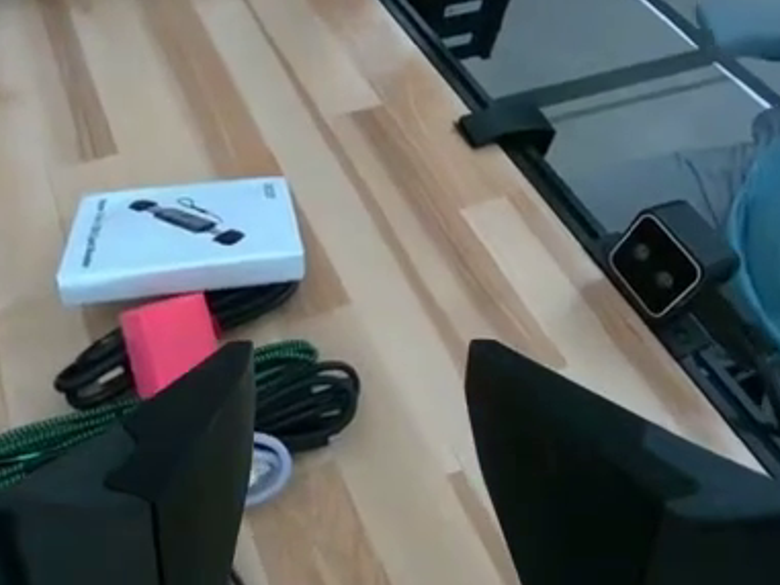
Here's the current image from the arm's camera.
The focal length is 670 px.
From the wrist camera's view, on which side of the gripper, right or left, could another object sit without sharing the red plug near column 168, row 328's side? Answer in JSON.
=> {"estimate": "right"}
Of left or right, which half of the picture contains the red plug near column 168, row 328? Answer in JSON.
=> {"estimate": "left"}
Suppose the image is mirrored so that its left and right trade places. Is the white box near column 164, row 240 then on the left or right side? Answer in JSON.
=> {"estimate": "right"}
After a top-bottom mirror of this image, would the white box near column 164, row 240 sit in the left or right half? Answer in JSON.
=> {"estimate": "left"}
